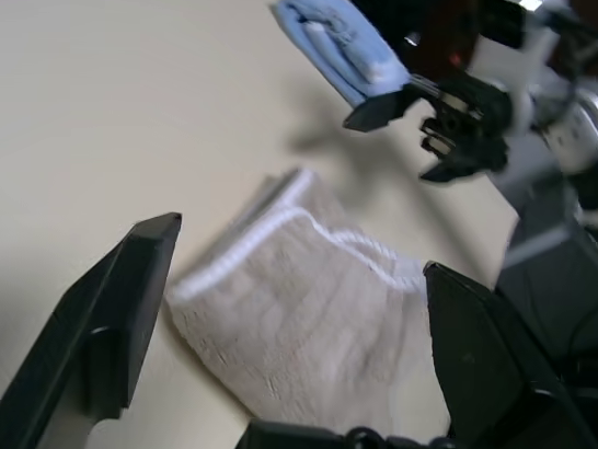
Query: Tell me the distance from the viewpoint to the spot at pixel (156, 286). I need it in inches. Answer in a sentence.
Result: Along the camera's viewing axis, the spot at pixel (156, 286) is 3.7 inches out.
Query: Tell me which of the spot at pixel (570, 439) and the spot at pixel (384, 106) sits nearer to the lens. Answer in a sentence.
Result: Of the spot at pixel (384, 106) and the spot at pixel (570, 439), the one nearer the lens is the spot at pixel (570, 439).
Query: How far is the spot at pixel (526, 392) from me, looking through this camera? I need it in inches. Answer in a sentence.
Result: The spot at pixel (526, 392) has a depth from the camera of 3.1 inches.
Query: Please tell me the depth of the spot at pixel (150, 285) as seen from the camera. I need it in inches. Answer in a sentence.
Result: Along the camera's viewing axis, the spot at pixel (150, 285) is 3.5 inches out.
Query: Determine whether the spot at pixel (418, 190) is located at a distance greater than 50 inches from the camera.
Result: Nope.
